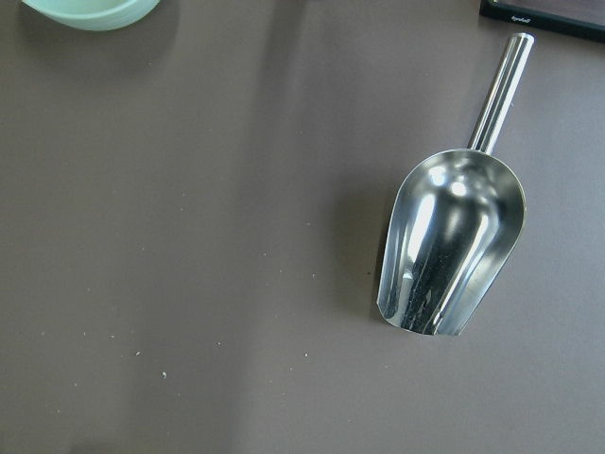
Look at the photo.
Q1. How distant is pixel [54, 106] from pixel [358, 174] in centimeters?
A1. 26.0 cm

Q2. Compute the depth of pixel [98, 367] in camera coordinates. (Unit: centimeters)
A2. 34.6 cm

Q3. What depth does the camera see pixel [564, 302] at in centimeters?
A3. 36.3 cm

Q4. Estimate the distance from the camera to pixel [54, 106]. (Unit: centimeters)
A4. 36.3 cm

Q5. In this picture, how far from the camera is pixel [170, 260] in centimeters?
A5. 35.5 cm

Q6. What's the range from the camera to pixel [90, 198] in centimeters?
A6. 35.8 cm

Q7. What depth would a depth sensor at the camera report for pixel [301, 178] in centimeters?
A7. 36.5 cm

